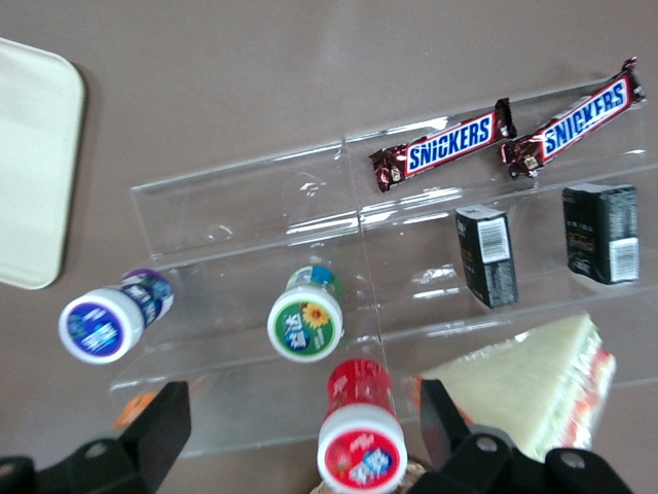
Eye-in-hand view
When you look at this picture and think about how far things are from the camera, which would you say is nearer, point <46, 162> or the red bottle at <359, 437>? the red bottle at <359, 437>
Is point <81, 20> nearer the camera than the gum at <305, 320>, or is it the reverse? the gum at <305, 320>
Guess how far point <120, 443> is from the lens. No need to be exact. 10 centimetres
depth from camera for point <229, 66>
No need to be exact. 41 centimetres
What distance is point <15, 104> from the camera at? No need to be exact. 43 centimetres
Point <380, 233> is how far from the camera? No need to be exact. 44 centimetres
